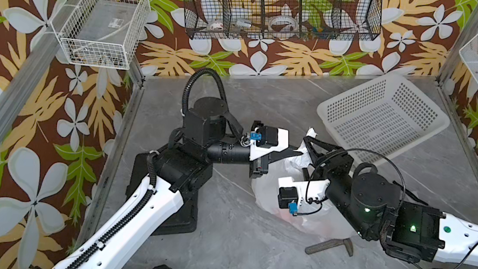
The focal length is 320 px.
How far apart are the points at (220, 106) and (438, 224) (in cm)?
39.3
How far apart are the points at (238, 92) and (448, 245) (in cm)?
86.6
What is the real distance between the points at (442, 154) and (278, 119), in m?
0.546
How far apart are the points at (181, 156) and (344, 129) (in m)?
0.664
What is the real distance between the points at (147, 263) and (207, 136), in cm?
50.3
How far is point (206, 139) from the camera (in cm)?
53.4
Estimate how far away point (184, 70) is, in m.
1.252
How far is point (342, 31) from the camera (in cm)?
110.8
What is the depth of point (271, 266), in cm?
81.3
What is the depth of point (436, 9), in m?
1.040
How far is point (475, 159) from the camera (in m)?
1.068
